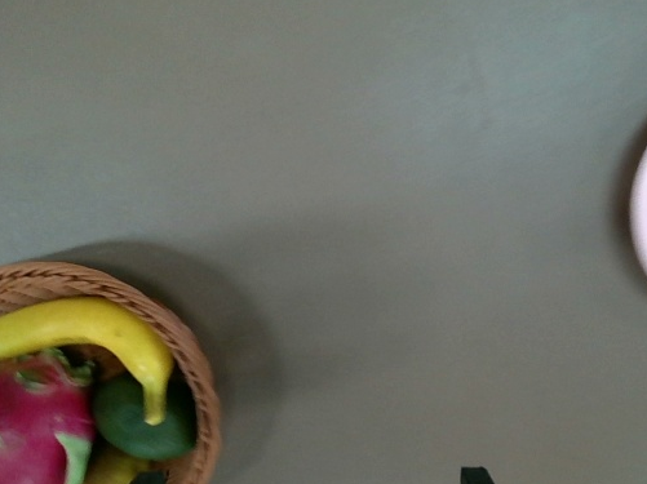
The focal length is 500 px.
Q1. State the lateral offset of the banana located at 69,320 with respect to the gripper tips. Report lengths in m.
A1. left by 0.201

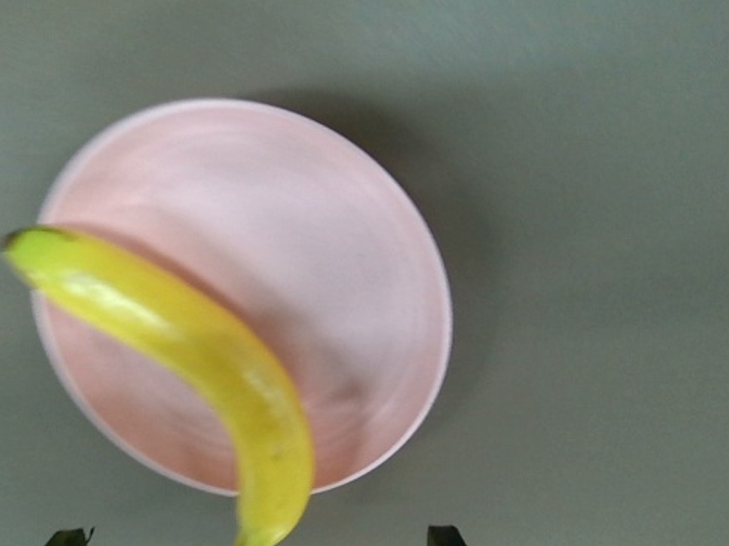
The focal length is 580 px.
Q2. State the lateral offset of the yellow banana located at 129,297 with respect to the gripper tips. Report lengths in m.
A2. left by 0.060

